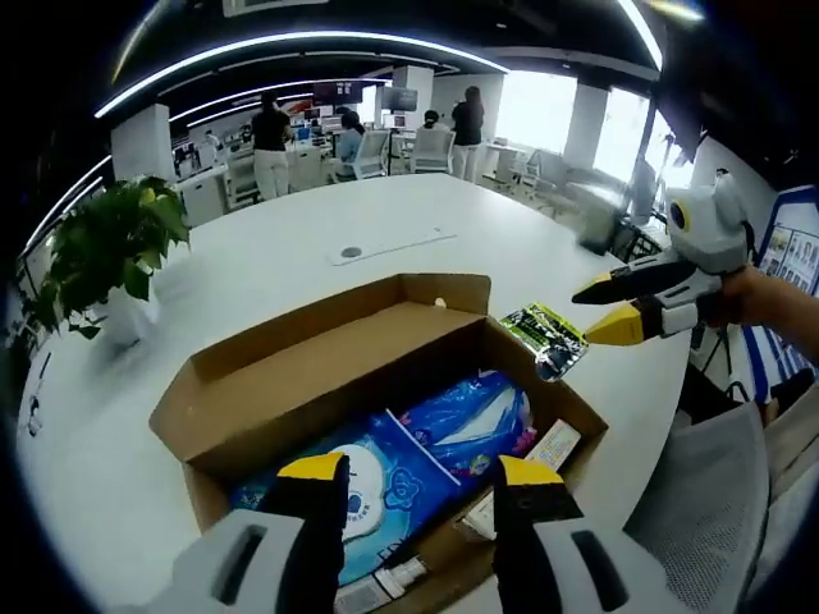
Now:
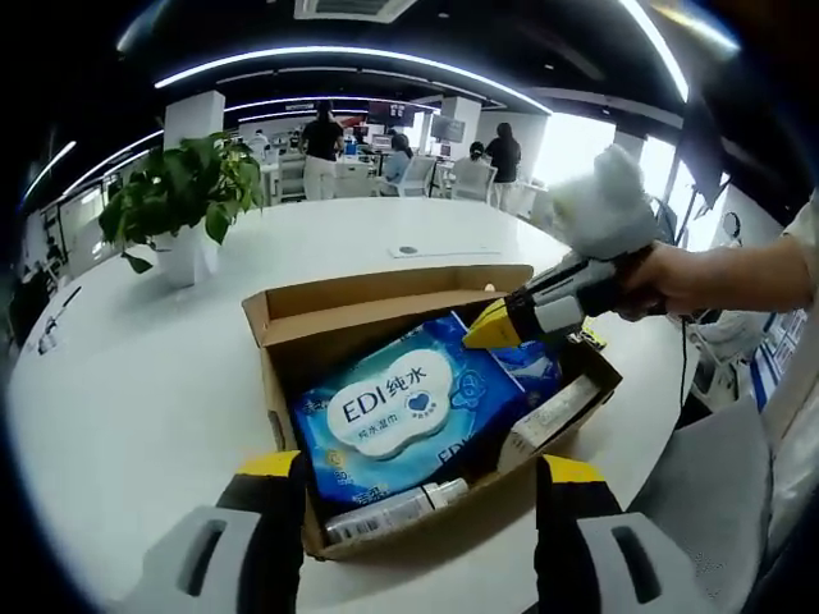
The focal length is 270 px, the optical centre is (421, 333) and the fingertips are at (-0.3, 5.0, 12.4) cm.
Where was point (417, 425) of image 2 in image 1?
[352, 527]
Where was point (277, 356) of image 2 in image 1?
[201, 464]
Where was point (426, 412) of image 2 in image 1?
[360, 514]
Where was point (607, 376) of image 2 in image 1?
[589, 421]
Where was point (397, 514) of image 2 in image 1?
[352, 600]
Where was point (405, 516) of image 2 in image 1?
[360, 603]
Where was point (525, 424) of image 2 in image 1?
[479, 512]
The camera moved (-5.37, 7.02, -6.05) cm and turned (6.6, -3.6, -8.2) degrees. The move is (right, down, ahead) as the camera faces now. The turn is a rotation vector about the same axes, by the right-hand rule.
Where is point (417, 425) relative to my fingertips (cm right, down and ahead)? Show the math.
Same point in image 1: (352, 527)
Lens distortion: too large to triangulate
Estimated depth ~ 19.7 cm
Right of the camera ~ -0.3 cm
Down from the camera ~ 7.0 cm
Offset = (right, down, depth) - fingertips = (-0.3, 7.0, 19.7) - (-0.3, 5.0, 12.4) = (0.0, 2.0, 7.3) cm
Is that point where the fingertips would close? no
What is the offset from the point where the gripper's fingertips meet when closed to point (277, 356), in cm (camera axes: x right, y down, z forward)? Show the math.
Same point in image 1: (201, 464)
Lens distortion: too large to triangulate
Estimated depth ~ 19.2 cm
Right of the camera ~ -11.5 cm
Down from the camera ~ 1.8 cm
Offset = (right, down, depth) - fingertips = (-11.5, 1.8, 19.2) - (-0.3, 5.0, 12.4) = (-11.2, -3.2, 6.8) cm
Is that point where the fingertips would close? no
